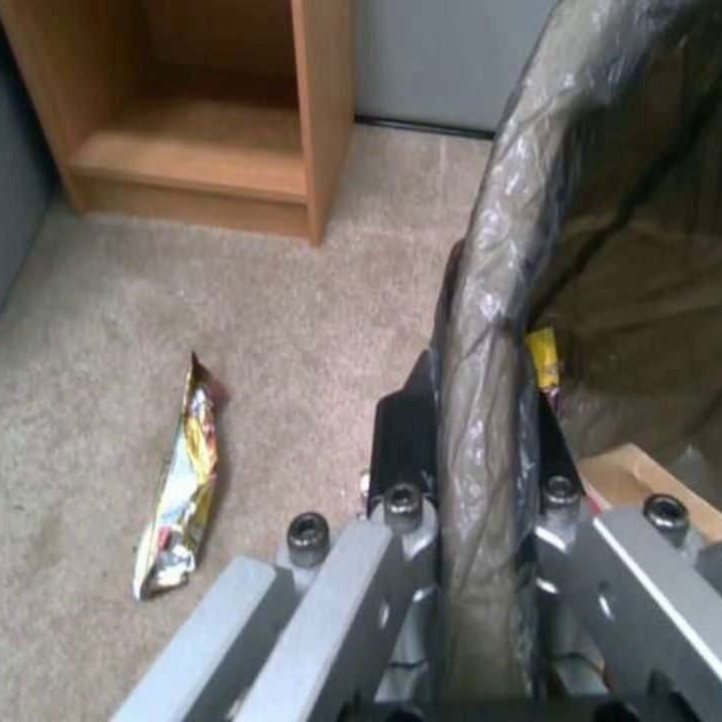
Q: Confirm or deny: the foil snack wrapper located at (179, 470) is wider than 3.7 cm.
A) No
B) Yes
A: B
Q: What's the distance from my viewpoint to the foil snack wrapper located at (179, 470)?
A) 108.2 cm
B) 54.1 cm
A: B
